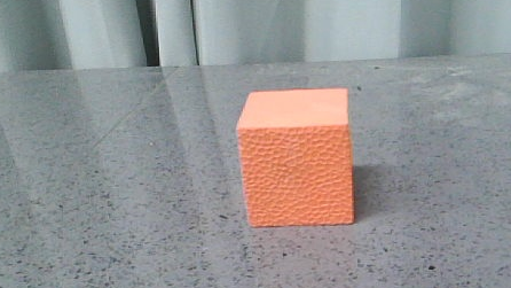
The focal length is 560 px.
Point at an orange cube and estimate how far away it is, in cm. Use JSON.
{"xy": [296, 154], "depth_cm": 29.7}
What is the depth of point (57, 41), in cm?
68.1
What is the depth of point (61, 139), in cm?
46.1
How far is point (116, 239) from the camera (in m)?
0.314
